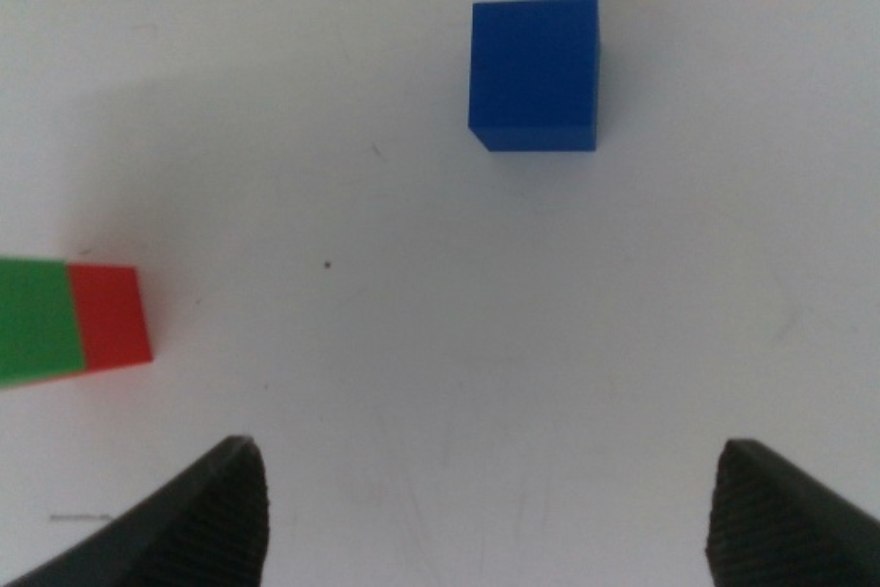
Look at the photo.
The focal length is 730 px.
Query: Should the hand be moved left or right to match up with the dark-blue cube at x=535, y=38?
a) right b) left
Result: a) right
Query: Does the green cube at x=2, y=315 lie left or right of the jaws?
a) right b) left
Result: b) left
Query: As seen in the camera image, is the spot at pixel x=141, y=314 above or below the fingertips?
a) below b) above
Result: b) above
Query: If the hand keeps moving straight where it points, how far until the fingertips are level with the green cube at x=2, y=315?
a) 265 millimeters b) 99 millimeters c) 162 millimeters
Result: c) 162 millimeters
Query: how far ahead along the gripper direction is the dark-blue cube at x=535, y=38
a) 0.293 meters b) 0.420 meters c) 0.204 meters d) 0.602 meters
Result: c) 0.204 meters
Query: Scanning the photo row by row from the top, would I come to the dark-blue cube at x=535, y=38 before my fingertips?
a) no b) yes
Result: b) yes
